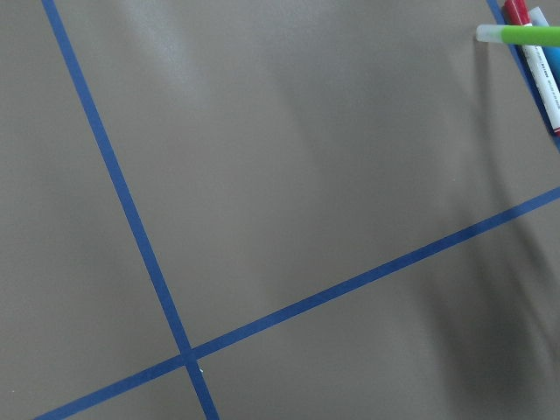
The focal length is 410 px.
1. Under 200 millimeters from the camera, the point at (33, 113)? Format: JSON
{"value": false}
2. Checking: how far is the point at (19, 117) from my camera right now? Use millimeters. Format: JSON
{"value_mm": 349}
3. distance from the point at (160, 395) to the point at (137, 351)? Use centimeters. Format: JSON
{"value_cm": 4.1}
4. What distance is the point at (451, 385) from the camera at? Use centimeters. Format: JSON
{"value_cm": 36.4}
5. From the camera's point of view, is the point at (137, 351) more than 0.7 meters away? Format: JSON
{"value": false}
